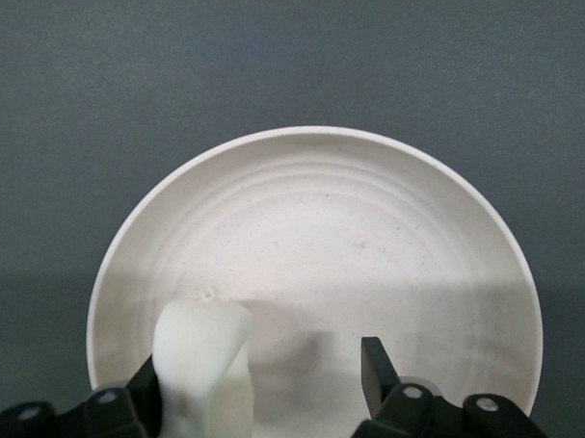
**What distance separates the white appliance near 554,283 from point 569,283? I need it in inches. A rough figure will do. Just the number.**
White appliance not found

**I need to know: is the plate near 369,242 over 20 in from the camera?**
No

